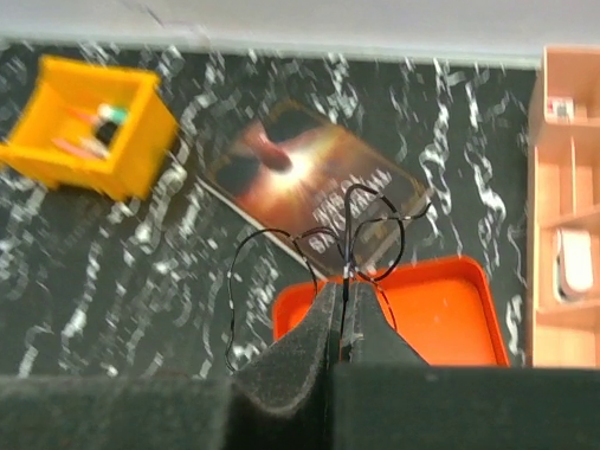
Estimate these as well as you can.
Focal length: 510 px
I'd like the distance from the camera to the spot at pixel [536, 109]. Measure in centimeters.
Roughly 47cm.
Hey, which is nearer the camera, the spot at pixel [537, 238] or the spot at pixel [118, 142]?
The spot at pixel [537, 238].
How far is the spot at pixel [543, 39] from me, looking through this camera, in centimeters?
Roughly 55cm.
